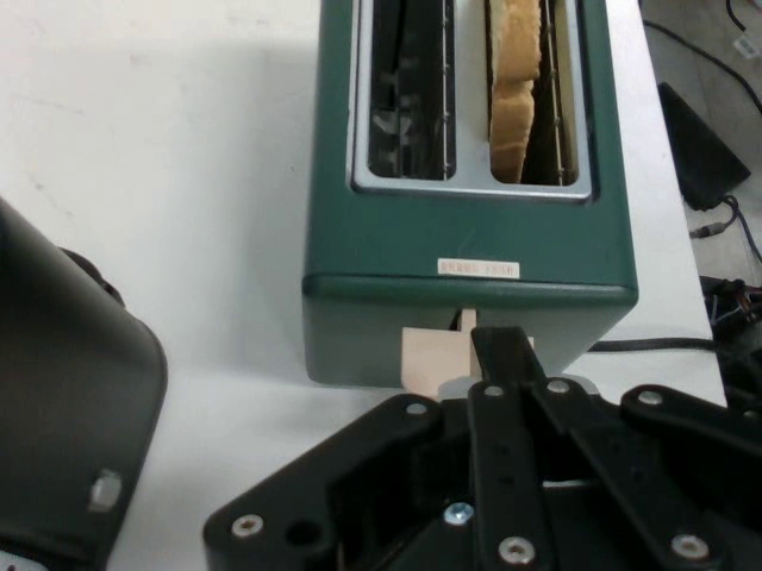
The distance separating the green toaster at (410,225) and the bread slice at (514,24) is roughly 7.8cm.
